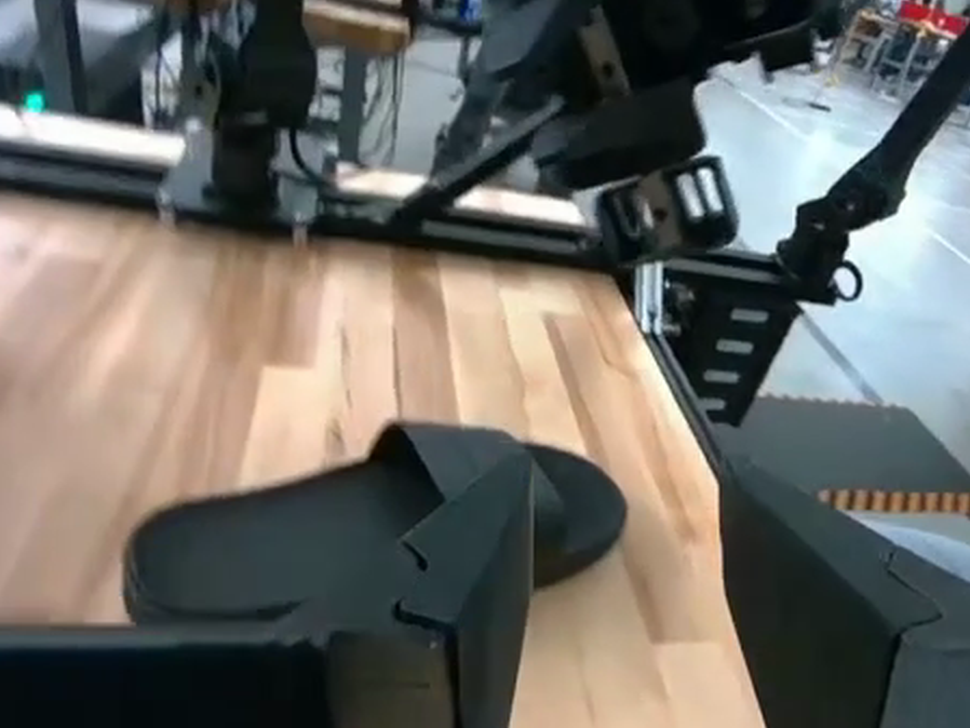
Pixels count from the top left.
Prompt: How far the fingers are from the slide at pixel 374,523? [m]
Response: 0.284 m

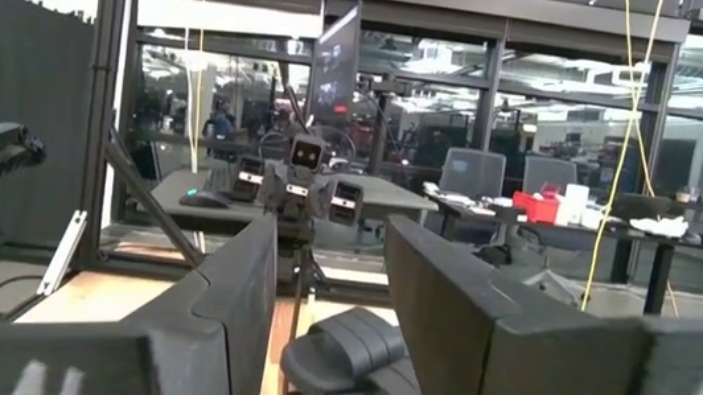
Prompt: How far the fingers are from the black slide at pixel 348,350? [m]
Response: 0.366 m

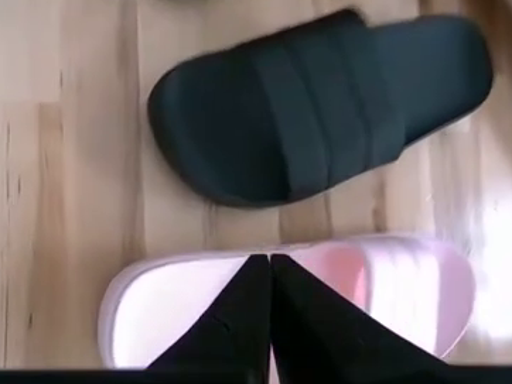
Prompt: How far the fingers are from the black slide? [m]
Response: 0.167 m

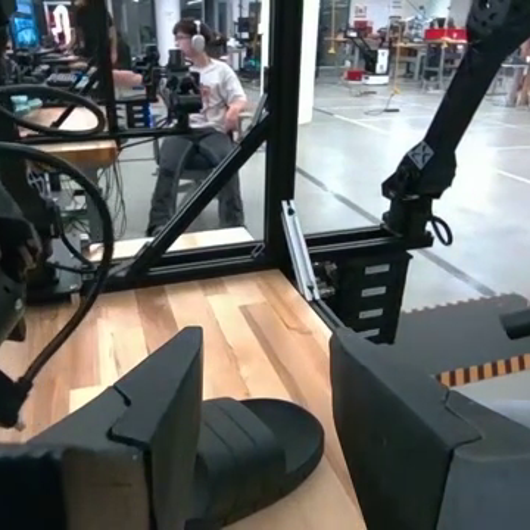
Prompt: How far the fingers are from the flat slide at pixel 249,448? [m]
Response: 0.282 m

